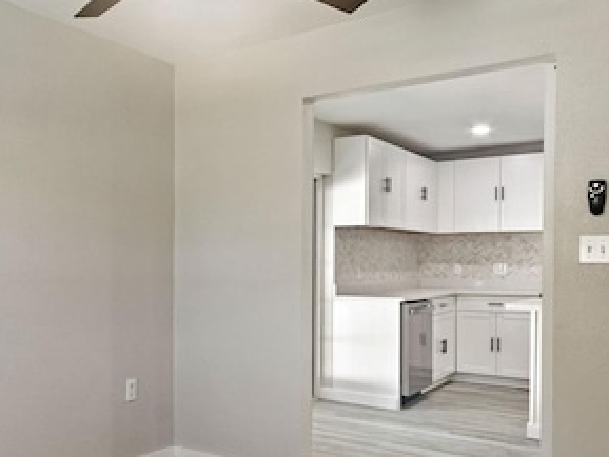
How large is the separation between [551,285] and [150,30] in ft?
7.52

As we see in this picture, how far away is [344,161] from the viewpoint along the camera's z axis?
5.57 metres

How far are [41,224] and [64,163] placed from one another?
0.34 m

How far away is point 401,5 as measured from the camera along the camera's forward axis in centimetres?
307

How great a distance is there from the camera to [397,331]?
16.9ft

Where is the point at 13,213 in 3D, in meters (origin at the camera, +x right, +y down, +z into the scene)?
(-1.37, -0.07, 2.82)

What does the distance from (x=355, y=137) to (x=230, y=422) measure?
2.94m

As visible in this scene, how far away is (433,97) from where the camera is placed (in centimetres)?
467

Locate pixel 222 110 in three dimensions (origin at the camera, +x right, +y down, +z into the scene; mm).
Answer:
(-489, -673, 3613)

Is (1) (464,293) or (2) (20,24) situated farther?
(1) (464,293)

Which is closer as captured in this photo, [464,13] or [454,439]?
[464,13]

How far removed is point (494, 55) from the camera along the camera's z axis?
2861mm

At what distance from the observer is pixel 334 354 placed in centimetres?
549

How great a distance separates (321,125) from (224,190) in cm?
211

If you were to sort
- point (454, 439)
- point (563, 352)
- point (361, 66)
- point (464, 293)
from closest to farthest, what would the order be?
point (563, 352) < point (361, 66) < point (454, 439) < point (464, 293)

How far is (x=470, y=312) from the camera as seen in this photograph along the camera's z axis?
20.8ft

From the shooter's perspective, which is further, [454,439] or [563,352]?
[454,439]

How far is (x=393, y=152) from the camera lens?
589 cm

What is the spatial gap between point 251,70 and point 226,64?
195 millimetres

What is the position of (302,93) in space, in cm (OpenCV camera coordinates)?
(-3, -70, 334)

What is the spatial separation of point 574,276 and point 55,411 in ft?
8.12

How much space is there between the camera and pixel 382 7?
308cm

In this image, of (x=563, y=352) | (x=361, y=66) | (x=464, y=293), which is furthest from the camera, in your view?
(x=464, y=293)
